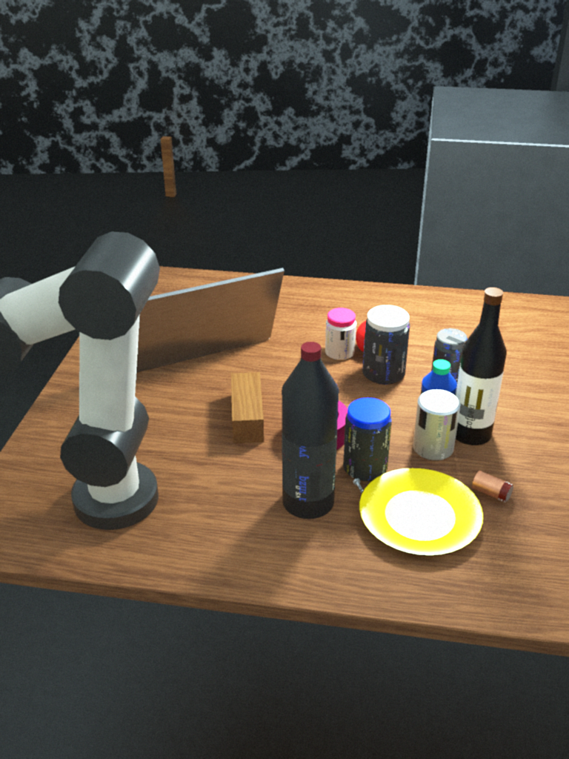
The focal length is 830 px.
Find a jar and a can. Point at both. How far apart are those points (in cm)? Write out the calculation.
Jar: at (386, 345), depth ≈ 161.8 cm
Can: at (436, 425), depth ≈ 143.7 cm
Difference across the image ≈ 16.0 cm
Depth difference = 161.8 - 143.7 = 18.1 cm
Distance = √(difference across the image² + depth difference²) = √(16.0² + 18.1²) = 24.2 cm
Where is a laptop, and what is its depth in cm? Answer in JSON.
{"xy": [207, 319], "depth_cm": 167.1}
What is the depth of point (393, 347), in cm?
162.3
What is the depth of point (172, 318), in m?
1.622
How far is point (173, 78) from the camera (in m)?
4.552
